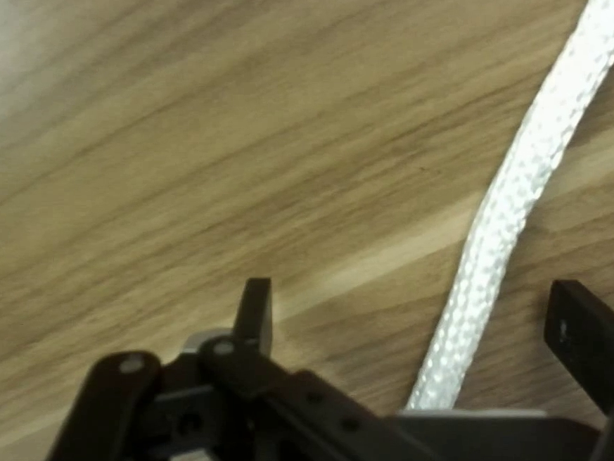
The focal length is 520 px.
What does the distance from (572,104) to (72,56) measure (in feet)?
0.472

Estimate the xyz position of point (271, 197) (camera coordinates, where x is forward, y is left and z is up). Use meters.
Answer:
(0.161, 0.011, 0.010)

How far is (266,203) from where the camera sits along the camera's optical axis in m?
0.161

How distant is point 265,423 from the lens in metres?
0.093

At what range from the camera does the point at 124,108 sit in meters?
0.155

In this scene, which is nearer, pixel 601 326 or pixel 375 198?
pixel 601 326

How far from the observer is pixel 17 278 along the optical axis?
170mm

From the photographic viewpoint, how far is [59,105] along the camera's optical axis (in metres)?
0.155

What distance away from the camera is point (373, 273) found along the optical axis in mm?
166

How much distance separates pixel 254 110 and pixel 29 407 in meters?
0.130

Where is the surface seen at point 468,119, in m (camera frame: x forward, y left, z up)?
(0.153, -0.048, 0.033)

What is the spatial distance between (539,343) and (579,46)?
94 mm

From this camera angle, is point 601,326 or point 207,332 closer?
point 601,326

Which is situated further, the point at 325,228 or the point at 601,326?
the point at 325,228

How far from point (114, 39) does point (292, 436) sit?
12.2 centimetres

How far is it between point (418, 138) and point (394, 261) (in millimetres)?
39

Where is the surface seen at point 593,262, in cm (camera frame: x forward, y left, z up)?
(16.4, -9.2, -1.0)

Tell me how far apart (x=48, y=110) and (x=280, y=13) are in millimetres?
75

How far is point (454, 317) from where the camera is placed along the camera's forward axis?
162mm

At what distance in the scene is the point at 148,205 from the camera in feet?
0.533

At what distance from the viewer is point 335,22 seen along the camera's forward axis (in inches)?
5.79
